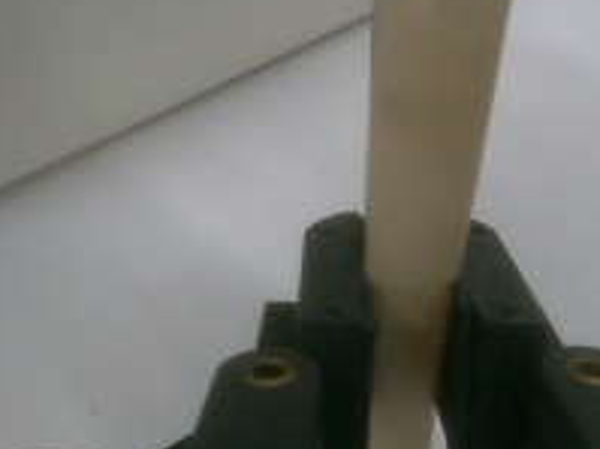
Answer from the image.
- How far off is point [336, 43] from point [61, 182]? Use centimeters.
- 15.3 cm
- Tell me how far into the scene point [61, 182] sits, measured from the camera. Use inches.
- 11.6 in
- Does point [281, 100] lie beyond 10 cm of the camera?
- yes
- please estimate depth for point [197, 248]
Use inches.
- 10.1 in
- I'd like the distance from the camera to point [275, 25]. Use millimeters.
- 318 mm
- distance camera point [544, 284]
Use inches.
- 8.7 in
